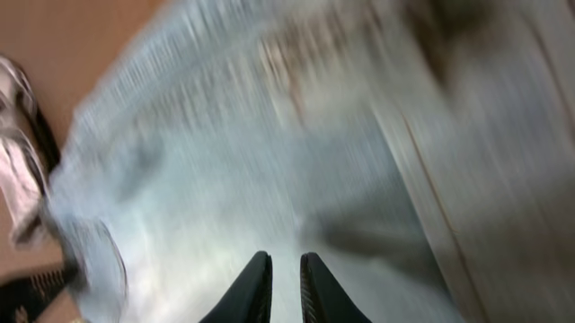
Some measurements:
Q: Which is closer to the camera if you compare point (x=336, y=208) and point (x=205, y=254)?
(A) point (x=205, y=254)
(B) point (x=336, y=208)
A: B
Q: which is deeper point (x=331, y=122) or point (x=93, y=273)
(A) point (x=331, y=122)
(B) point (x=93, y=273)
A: B
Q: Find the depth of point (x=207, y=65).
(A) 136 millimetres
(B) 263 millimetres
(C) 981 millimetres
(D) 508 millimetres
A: A
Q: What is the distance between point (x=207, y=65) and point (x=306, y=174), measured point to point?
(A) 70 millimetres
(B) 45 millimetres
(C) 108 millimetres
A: A
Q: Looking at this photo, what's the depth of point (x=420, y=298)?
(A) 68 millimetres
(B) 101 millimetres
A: B
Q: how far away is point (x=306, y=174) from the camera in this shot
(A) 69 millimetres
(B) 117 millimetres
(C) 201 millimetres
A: B
